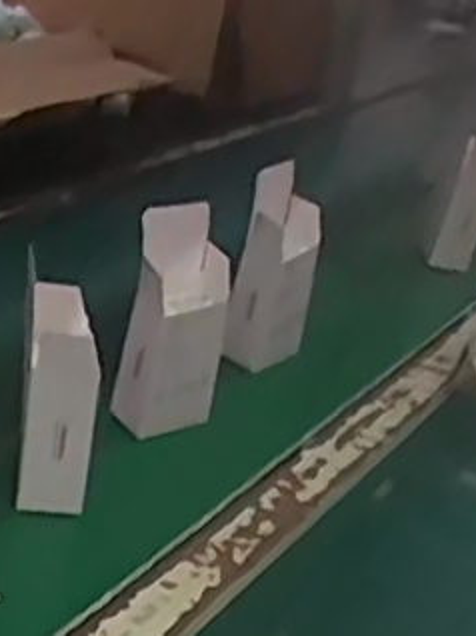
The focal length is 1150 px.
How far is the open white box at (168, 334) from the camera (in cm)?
82.0
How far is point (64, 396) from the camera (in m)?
0.70
